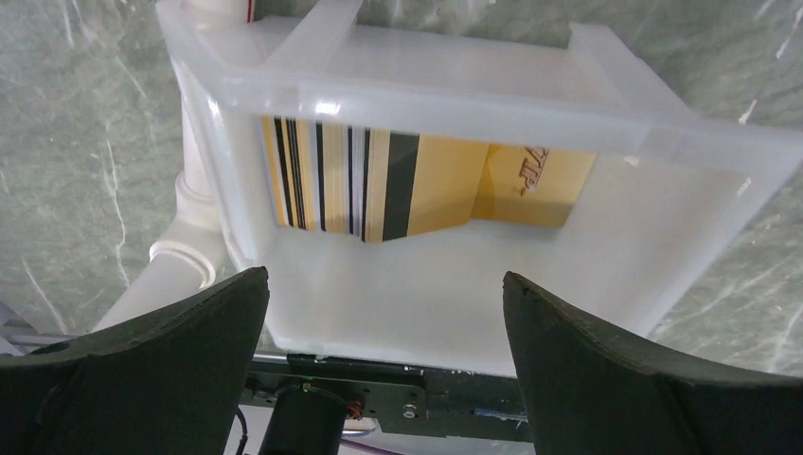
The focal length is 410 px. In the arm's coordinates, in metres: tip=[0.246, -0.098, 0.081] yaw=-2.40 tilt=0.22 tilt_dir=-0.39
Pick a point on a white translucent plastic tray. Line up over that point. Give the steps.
White translucent plastic tray: pixel (626, 118)
Where the gripper would land: (403, 171)
Gap right in the image ~ 0.059 m
Gap up in the image ~ 0.069 m
Image right, in the arm's axes = (cos(yaw), sin(yaw)) = (cos(-2.40), sin(-2.40)) = (-0.737, -0.675)
Image up, in the arm's axes = (-sin(yaw), cos(yaw)) = (0.675, -0.737)
Move = gap right * image right + gap up * image up = 0.059 * (-0.737, -0.675) + 0.069 * (0.675, -0.737) = (0.003, -0.091) m
New position = tip + move = (0.246, -0.098) + (0.003, -0.091) = (0.249, -0.189) m
Length of the move = sqrt(0.003**2 + (-0.091)**2) = 0.091 m
Already lined up (within 0.02 m)? 0.091 >= 0.02, so no
